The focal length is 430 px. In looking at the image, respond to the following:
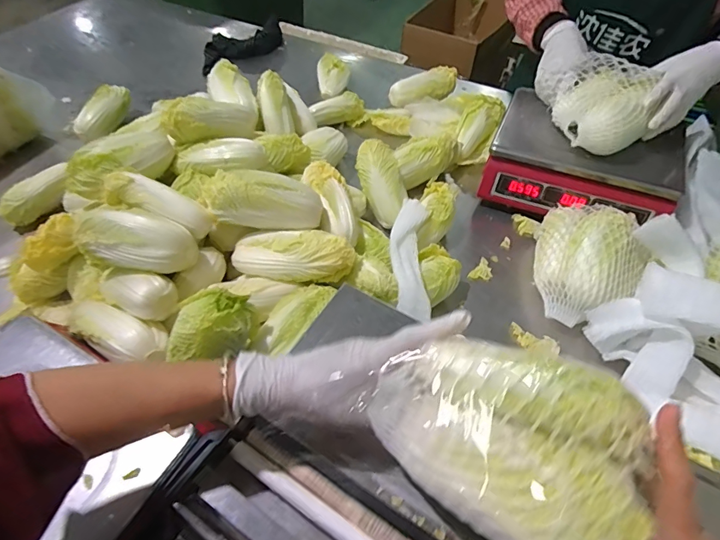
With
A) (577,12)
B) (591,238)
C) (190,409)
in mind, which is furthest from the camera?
(577,12)

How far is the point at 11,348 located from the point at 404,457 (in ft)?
1.619

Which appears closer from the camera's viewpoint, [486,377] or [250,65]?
[486,377]

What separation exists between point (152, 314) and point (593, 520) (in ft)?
1.581

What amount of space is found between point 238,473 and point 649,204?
2.329ft

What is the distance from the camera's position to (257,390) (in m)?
0.332

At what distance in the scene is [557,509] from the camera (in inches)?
10.66

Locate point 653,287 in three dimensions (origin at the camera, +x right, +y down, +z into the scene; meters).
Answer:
(0.359, 0.021, 0.558)

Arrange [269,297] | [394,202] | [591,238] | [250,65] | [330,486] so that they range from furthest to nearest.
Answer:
[250,65], [394,202], [591,238], [269,297], [330,486]

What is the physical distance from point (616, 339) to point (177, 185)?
25.82 inches

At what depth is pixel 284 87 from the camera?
81.2 cm

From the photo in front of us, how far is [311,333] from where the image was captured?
17.97 inches

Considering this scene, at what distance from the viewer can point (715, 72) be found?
0.720 metres

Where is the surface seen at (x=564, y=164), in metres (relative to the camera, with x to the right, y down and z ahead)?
(0.343, -0.179, 0.754)

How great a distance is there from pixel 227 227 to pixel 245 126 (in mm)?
201

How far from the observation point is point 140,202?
22.59 inches

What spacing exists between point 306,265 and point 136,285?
220mm

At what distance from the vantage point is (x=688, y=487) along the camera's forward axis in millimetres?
279

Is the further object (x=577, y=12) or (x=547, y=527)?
(x=577, y=12)

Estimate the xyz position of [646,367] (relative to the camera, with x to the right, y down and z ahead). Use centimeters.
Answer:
(34.5, 11.8, 55.1)

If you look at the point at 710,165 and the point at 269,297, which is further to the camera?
the point at 710,165

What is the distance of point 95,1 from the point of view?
5.000ft

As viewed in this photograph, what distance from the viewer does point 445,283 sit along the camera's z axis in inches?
25.59
